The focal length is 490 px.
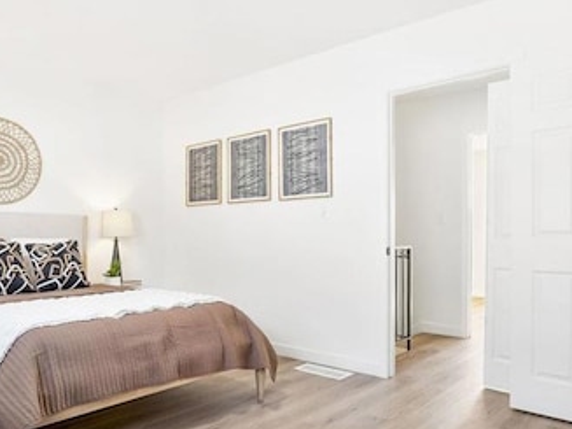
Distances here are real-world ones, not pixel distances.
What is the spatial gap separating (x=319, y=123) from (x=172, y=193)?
191 cm

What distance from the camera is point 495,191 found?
3.53 metres

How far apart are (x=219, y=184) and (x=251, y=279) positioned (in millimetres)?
971

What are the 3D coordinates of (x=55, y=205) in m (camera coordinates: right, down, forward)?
(-2.13, -0.08, 4.24)

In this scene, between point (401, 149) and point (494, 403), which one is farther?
point (401, 149)

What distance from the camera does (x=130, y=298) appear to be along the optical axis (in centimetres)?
288

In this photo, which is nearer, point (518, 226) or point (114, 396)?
point (114, 396)

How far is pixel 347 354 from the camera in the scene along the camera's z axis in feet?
12.8

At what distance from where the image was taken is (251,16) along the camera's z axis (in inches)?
132

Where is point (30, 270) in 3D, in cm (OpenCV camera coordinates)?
(-188, 41, 334)

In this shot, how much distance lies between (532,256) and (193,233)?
3.00m

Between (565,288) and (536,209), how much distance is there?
469 millimetres

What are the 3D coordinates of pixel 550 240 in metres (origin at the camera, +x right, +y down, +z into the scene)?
(1.47, 0.16, 3.10)

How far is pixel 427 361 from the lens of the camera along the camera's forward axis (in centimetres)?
420

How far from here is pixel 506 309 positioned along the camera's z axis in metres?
3.49

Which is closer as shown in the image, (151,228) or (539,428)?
(539,428)

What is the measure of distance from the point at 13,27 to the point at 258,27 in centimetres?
172

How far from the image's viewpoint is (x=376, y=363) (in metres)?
3.73

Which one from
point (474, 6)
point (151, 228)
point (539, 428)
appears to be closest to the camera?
point (539, 428)

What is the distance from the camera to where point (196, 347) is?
2.68 m

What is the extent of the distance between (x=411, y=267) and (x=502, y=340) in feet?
4.70

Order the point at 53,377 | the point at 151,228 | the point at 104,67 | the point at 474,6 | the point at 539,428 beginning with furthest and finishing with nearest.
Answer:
1. the point at 151,228
2. the point at 104,67
3. the point at 474,6
4. the point at 539,428
5. the point at 53,377

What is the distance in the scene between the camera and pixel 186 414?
2804 mm
